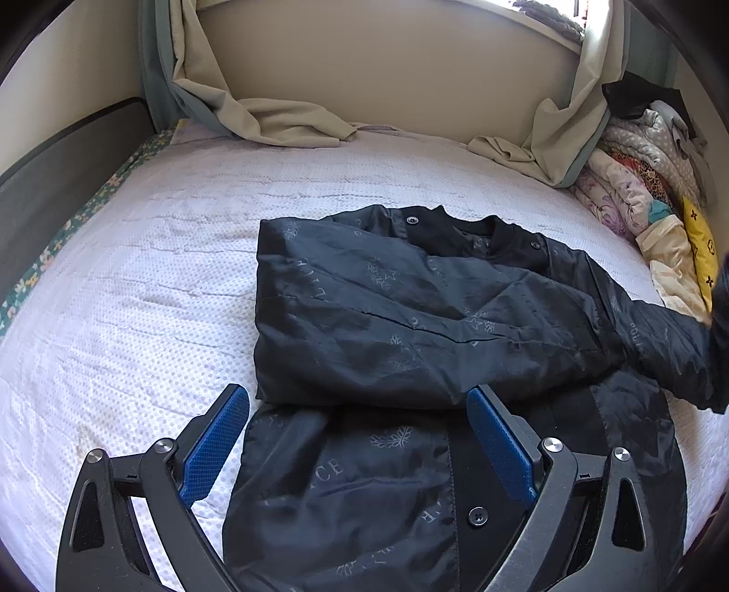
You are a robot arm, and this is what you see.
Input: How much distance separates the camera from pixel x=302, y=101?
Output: Approximately 65.0 centimeters.
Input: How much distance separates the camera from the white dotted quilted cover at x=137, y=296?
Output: Approximately 26.8 centimeters.
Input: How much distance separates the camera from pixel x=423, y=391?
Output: Approximately 18.3 centimeters.
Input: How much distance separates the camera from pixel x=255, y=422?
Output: Approximately 16.9 centimeters.
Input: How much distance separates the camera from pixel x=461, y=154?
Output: Approximately 64.6 centimeters.
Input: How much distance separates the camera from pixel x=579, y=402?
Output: Approximately 19.9 centimeters.
